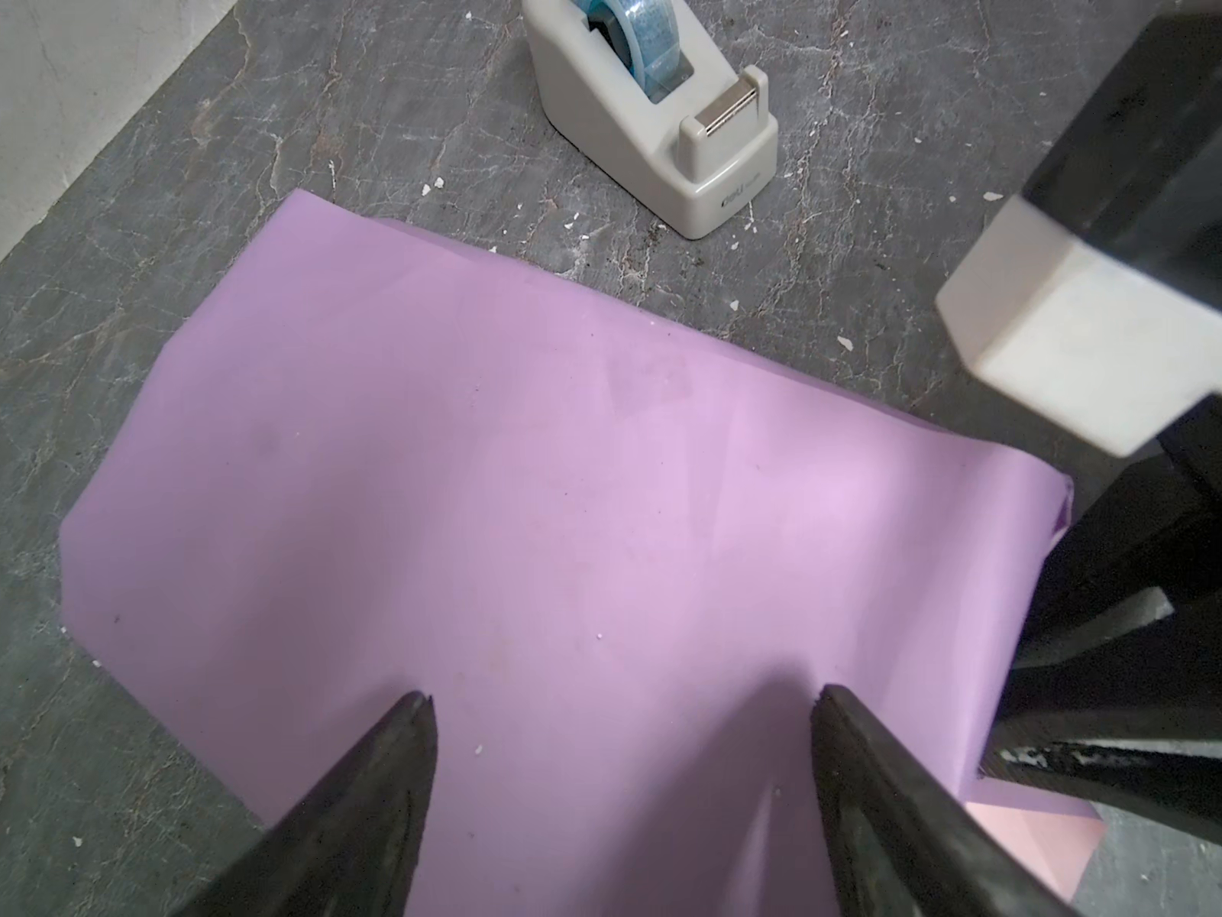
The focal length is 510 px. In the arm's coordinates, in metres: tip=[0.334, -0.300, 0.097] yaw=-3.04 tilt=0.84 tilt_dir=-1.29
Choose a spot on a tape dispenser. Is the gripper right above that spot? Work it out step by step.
Tape dispenser: pixel (653, 135)
Where the gripper would land: (625, 726)
Gap right in the image: about 0.006 m
Gap up in the image: about 0.188 m
Image right, in the arm's axes = (cos(yaw), sin(yaw)) = (cos(-3.04), sin(-3.04)) = (-0.995, -0.101)
Image up, in the arm's axes = (-sin(yaw), cos(yaw)) = (0.101, -0.995)
Move = gap right * image right + gap up * image up = 0.006 * (-0.995, -0.101) + 0.188 * (0.101, -0.995) = (0.013, -0.188) m
Goal = tip + move = (0.334, -0.300) + (0.013, -0.188) = (0.347, -0.488) m
Length of the move = sqrt(0.013^2 + (-0.188)^2) = 0.188 m
Lined up (within 0.02 m)? 0.188 >= 0.02, so no
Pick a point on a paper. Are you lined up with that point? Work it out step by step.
Paper: pixel (525, 477)
Where the gripper would land: (625, 726)
Gap right in the image: about -0.022 m
Gap up in the image: about 0.048 m
Image right, in the arm's axes = (cos(yaw), sin(yaw)) = (cos(-3.04), sin(-3.04)) = (-0.995, -0.101)
Image up, in the arm's axes = (-sin(yaw), cos(yaw)) = (0.101, -0.995)
Move = gap right * image right + gap up * image up = -0.022 * (-0.995, -0.101) + 0.048 * (0.101, -0.995) = (0.027, -0.046) m
Goal = tip + move = (0.334, -0.300) + (0.027, -0.046) = (0.361, -0.346) m
Length of the move = sqrt(0.027^2 + (-0.046)^2) = 0.053 m
Lined up (within 0.02 m)? 0.053 >= 0.02, so no
